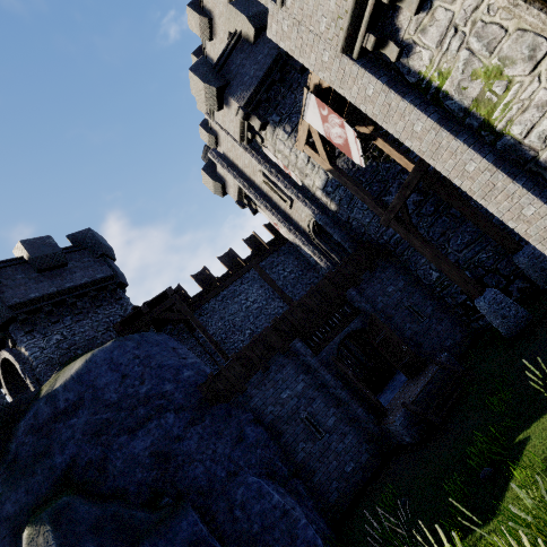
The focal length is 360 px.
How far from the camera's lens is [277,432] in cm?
1204

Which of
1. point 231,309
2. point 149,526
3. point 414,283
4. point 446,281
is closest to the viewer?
point 149,526

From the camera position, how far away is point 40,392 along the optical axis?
46.7 feet

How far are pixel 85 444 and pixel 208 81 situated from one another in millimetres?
15151

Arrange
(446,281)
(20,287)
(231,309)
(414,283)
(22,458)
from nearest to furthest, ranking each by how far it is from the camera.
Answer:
(22,458) → (446,281) → (414,283) → (20,287) → (231,309)

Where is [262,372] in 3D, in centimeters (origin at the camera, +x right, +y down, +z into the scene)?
(-31, 339, 1279)

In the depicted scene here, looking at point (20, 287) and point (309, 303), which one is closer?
point (309, 303)

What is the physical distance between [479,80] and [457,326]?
10.1 m

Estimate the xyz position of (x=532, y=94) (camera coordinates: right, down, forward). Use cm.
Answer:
(487, -336, 627)

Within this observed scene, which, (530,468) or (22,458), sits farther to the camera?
(22,458)

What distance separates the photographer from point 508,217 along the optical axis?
24.9ft

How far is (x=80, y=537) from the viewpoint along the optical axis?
350 inches

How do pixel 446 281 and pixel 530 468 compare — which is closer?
pixel 530 468

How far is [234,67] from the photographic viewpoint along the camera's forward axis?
54.7 ft

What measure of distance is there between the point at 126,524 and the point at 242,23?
18.5 meters

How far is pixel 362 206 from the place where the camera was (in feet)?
49.9

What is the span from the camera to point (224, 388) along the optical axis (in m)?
12.5

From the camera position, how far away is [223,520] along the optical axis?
951cm

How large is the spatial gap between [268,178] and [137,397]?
12.3 metres

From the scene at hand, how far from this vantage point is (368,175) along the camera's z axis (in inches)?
585

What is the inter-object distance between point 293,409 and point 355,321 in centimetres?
400

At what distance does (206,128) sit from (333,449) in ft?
83.4

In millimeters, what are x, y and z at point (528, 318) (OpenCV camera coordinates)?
(7701, 1332, 10450)
